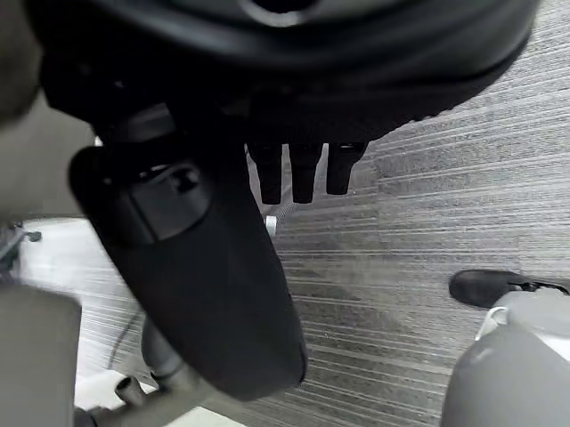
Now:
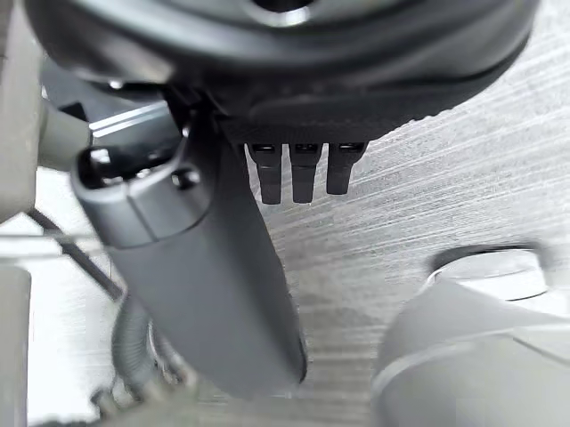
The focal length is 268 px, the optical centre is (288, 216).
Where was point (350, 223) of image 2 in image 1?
[395, 221]
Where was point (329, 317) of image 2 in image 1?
[354, 314]
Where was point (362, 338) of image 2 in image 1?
[386, 342]
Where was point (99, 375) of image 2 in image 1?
[114, 323]
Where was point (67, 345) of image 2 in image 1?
[85, 288]
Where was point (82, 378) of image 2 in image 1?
[97, 322]
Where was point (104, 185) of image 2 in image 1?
on the gripper
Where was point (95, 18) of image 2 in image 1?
on the gripper
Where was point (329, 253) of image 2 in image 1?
[365, 249]
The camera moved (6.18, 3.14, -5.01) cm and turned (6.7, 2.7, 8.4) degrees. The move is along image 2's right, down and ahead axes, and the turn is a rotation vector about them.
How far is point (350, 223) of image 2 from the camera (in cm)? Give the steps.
Match in image 1: (395, 221)
Lens distortion: small
With the camera's turn undone = (395, 221) rotated by (-6.7, -2.7, -8.4) degrees = (383, 237)
Disparity in x = 383 − 350 = 33 px
Pixels from centre = 383 − 288 = 95 px
Depth = (focal length × move right − pixels from centre × move ahead) ÷ disparity = (268 × 6.18 − 95 × (-5.01)) ÷ 33 = (1656.24 − (-475.95)) ÷ 33 = 2132.19 ÷ 33 = 64.6 cm
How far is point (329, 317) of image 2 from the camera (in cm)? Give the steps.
Match in image 1: (354, 314)
Lens distortion: small
With the camera's turn undone = (354, 314) rotated by (-6.7, -2.7, -8.4) degrees = (360, 339)
Disparity in x = 360 − 329 = 31 px
Pixels from centre = 360 − 288 = 72 px
Depth = (focal length × move right − pixels from centre × move ahead) ÷ disparity = (268 × 6.18 − 72 × (-5.01)) ÷ 31 = (1656.24 − (-360.72)) ÷ 31 = 2016.96 ÷ 31 = 65.1 cm
